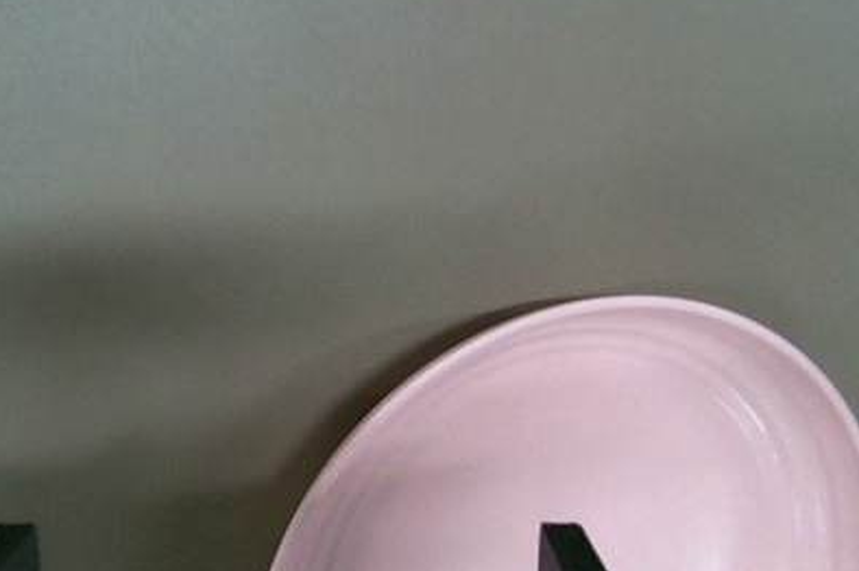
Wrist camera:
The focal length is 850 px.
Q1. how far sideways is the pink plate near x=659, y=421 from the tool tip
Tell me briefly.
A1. About 104mm right, I think.

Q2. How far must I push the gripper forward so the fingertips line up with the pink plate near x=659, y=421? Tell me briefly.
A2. 87mm more.

